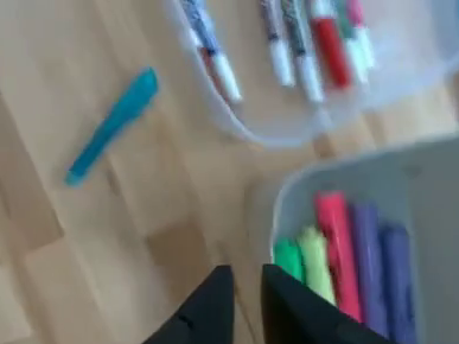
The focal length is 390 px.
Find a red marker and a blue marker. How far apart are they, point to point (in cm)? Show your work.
Red marker: at (342, 78), depth ≈ 25.9 cm
Blue marker: at (131, 106), depth ≈ 23.4 cm
Gap in the image plane ≈ 13.9 cm
Depth gap = 25.9 − 23.4 = 2.5 cm
Total distance = √(gap in the image plane² + depth gap²) = √(13.9² + 2.5²) = 14.1 cm
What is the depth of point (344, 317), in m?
0.073
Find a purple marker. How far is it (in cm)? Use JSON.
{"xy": [365, 217], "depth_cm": 25.7}
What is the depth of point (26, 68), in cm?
22.8
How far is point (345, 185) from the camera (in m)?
0.269
